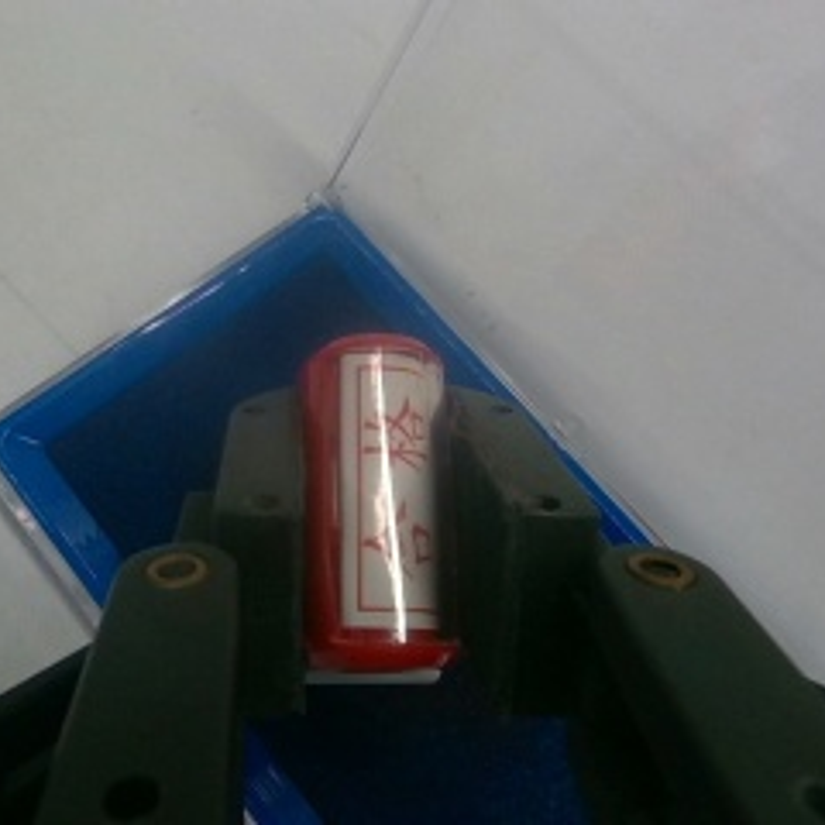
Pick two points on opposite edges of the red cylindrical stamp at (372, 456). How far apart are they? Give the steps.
Physical span ~ 4.5 cm
Endpoints: (366, 338), (383, 671)
Apparent span = sqrt((383 - 366)**2 + (671 - 338)**2) = 333 px
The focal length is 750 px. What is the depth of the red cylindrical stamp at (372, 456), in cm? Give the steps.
Distance from the camera = focal length * physical span / apparent span = 750 * 4.5 / 333 = 10.1 cm
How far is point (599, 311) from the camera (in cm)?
17.1
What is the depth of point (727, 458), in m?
0.16
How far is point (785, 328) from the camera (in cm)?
17.3
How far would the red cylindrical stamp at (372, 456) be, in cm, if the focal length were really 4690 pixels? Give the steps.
Distance from the camera = focal length * physical span / apparent span = 4690 * 4.5 / 333 = 63.4 cm
